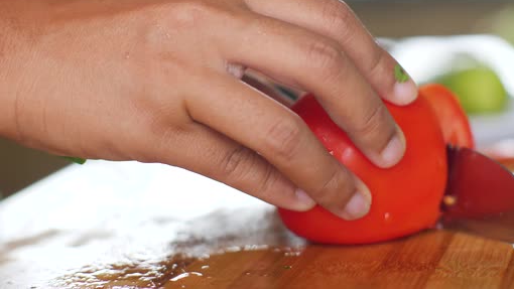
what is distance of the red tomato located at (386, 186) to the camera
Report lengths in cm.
46.9 centimeters
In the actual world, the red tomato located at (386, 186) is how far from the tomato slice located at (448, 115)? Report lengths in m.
0.070 meters
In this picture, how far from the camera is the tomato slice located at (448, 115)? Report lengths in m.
0.525 meters
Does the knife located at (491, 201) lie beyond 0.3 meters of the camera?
Yes
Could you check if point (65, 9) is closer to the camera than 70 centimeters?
Yes
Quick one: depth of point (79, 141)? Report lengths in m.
0.427 meters
